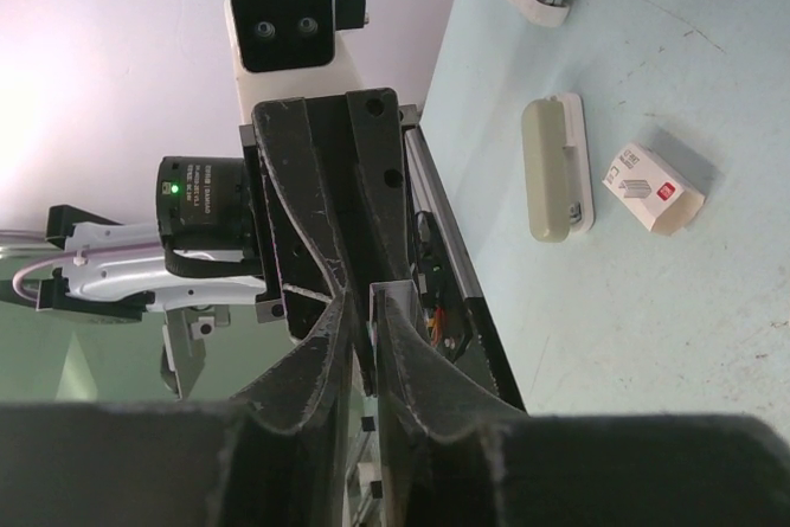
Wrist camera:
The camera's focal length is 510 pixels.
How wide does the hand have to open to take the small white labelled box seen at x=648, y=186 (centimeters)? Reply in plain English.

A grasp on the small white labelled box seen at x=648, y=186 requires a jaw opening of about 3.1 centimeters.

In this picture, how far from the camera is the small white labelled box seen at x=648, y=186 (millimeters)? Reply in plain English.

The camera sees the small white labelled box seen at x=648, y=186 at a depth of 286 millimeters.

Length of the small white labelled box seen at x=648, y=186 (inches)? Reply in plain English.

The physical length of the small white labelled box seen at x=648, y=186 comes to roughly 2.2 inches.

